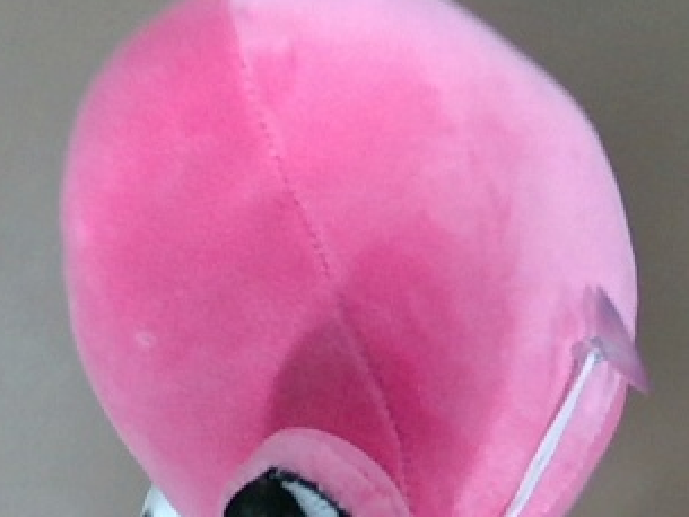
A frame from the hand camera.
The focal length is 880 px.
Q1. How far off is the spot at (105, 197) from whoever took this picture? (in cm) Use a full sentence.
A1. The camera sees the spot at (105, 197) at a depth of 19.3 cm.

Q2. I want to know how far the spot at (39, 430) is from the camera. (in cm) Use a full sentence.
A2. The camera sees the spot at (39, 430) at a depth of 64.2 cm.

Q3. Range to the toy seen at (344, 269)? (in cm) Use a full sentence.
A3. From the viewpoint of this photo, the toy seen at (344, 269) is 18.4 cm away.

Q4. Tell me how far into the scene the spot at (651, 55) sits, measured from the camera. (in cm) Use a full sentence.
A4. The spot at (651, 55) sits 53.5 cm from the camera.

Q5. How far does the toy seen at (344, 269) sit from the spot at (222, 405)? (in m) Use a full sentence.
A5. The distance of the spot at (222, 405) from the toy seen at (344, 269) is about 0.038 m.

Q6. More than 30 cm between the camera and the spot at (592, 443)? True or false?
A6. false

